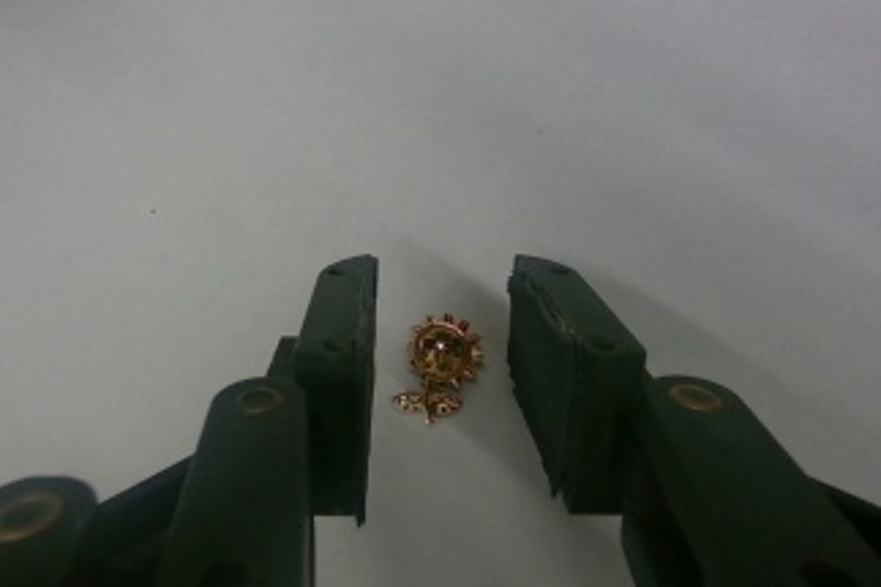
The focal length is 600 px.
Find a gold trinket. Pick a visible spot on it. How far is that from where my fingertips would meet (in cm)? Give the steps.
Where the fingertips would meet: pixel (438, 304), depth ≈ 11.2 cm
Gold trinket: pixel (437, 364), depth ≈ 11.9 cm
Ahead = object depth − fingertip depth = 11.9 − 11.2 = 0.7 cm
Right of the fingertips ≈ 0.0 cm
Down from the fingertips ≈ 1.2 cm
Distance = √(ahead² + right² + down²) = √(0.7² + 0.0² + 1.2²) = 1.4 cm
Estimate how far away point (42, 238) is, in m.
0.146
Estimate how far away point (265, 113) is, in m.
0.137
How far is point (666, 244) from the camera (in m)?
0.113
